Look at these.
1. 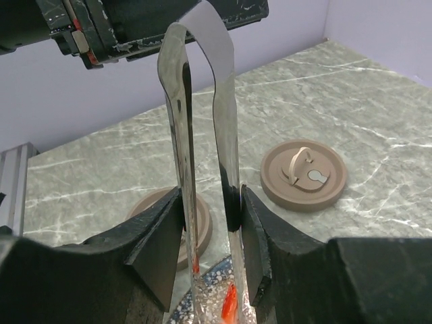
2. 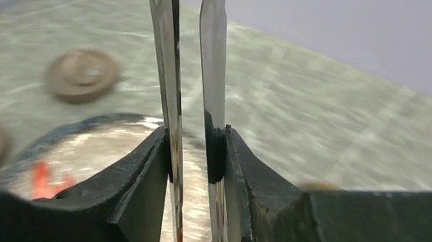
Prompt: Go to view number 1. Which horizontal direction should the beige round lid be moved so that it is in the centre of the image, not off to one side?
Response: left

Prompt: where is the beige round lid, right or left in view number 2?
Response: left

